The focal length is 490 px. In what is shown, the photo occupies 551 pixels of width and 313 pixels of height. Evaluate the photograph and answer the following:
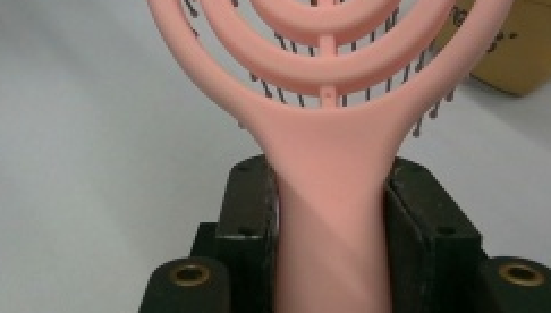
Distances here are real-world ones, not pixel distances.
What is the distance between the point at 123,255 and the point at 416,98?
0.579 feet

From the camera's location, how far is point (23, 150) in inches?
10.17

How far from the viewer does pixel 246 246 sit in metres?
0.06

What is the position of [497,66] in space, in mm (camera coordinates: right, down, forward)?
(111, -45, 243)

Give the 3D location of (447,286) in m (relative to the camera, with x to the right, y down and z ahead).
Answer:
(0.022, 0.017, 0.062)

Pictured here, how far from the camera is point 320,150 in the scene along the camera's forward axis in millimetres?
78

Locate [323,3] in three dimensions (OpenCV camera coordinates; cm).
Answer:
(0.8, -2.5, 7.9)

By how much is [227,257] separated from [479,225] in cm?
18.0

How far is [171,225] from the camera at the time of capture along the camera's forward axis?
0.743ft

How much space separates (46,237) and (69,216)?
1.3cm

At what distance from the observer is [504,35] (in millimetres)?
229

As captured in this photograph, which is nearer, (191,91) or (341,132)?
(341,132)

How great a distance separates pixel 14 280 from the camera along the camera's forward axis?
21.6 centimetres

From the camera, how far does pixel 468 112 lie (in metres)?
0.25

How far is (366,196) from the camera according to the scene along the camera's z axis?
7.6 centimetres

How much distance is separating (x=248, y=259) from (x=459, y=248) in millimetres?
27

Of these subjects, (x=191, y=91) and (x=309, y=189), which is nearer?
(x=309, y=189)

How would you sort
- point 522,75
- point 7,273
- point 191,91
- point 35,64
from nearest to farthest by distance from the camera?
point 7,273 → point 522,75 → point 191,91 → point 35,64

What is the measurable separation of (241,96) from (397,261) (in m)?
0.04

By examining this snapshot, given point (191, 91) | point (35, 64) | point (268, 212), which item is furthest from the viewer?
point (35, 64)

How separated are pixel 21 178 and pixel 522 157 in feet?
0.81

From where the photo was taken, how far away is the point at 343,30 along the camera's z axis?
0.256ft

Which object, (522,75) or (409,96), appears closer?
(409,96)
